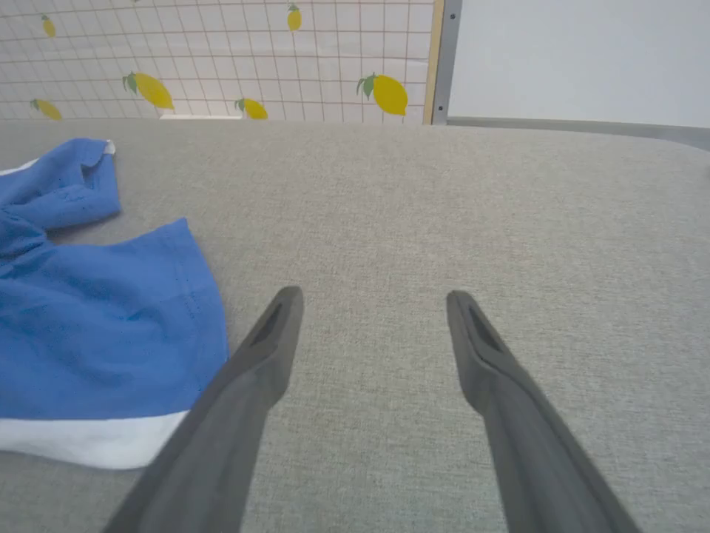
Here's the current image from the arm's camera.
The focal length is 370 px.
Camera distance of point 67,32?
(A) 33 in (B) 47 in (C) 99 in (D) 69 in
(A) 33 in
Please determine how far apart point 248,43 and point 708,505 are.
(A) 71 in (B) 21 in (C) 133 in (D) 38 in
(D) 38 in
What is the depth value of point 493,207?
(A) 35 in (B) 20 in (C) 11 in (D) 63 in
(C) 11 in
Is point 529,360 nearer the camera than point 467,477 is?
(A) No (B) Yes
(A) No
